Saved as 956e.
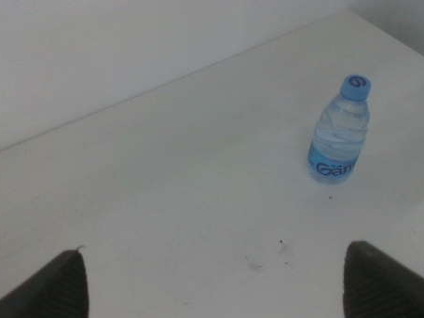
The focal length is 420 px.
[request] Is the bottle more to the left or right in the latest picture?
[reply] Right
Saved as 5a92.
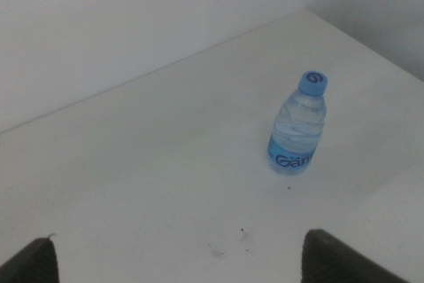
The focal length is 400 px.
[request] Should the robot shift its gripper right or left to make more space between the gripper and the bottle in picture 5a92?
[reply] Left
